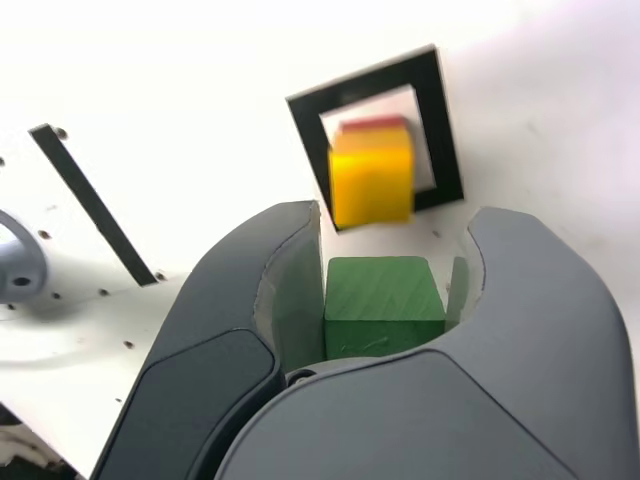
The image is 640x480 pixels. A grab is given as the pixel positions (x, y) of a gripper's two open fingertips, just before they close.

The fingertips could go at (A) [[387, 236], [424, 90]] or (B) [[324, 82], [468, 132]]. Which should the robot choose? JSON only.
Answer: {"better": "A", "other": "slips"}

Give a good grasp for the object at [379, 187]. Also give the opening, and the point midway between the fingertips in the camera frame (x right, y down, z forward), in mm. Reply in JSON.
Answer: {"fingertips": [[316, 172], [428, 166]], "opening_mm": 63, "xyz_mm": [30, -40, 220]}

